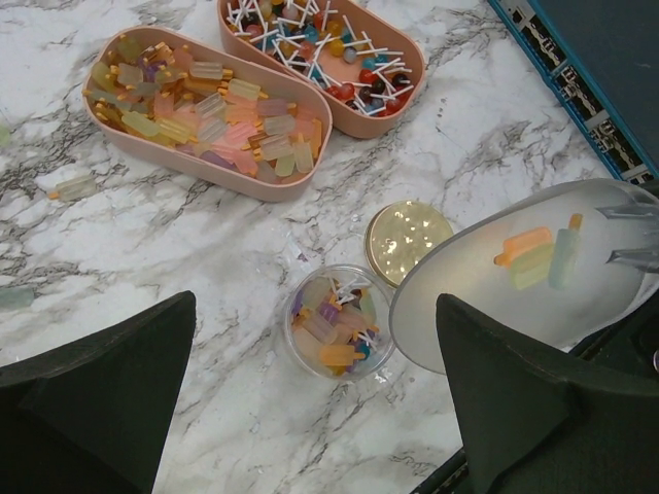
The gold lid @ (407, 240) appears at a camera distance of 362 mm.
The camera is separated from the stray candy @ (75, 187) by 323 mm.
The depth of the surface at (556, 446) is 70 mm.
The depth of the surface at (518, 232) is 172 mm.
